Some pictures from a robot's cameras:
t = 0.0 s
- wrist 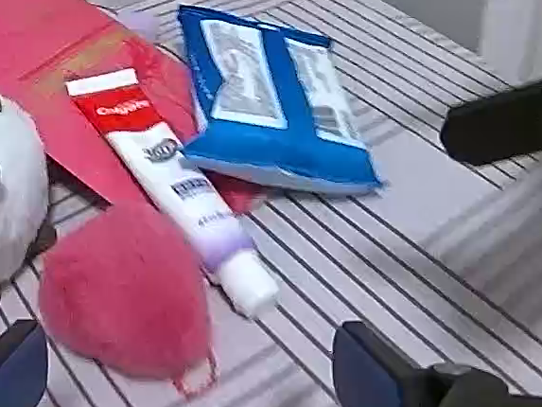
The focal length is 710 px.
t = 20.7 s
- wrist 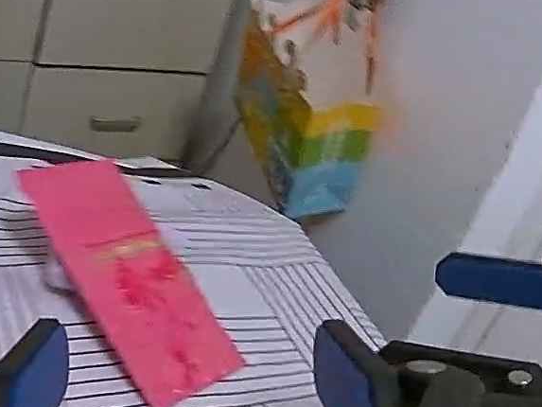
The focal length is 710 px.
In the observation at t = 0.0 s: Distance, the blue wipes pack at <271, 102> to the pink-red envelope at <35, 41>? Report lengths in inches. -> 4.6 inches
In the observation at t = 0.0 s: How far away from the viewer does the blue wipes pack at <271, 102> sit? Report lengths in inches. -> 11.4 inches
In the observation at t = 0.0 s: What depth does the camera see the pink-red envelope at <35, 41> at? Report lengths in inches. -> 12.9 inches
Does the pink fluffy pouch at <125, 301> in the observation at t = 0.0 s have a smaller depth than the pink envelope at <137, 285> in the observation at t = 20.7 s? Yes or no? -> Yes
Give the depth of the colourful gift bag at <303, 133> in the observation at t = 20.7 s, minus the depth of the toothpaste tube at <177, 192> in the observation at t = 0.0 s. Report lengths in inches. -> 23.9 inches
